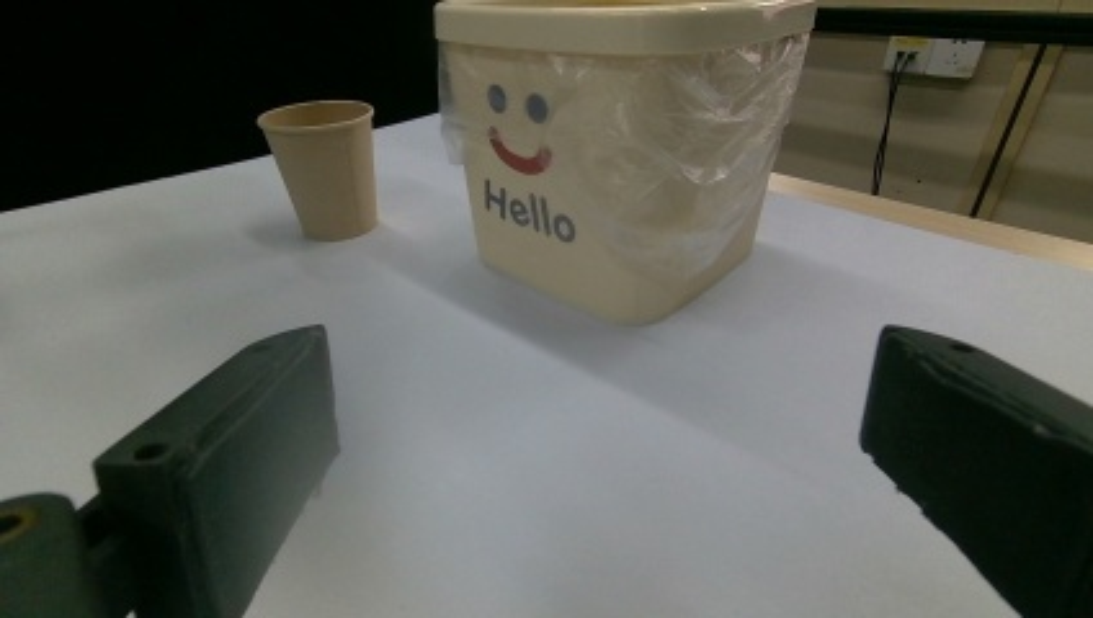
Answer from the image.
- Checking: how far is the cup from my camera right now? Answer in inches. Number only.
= 14.1
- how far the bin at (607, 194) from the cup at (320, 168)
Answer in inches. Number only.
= 8.0
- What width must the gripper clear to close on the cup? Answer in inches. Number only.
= 2.2
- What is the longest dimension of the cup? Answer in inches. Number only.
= 4.0
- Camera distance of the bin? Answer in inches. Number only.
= 10.0
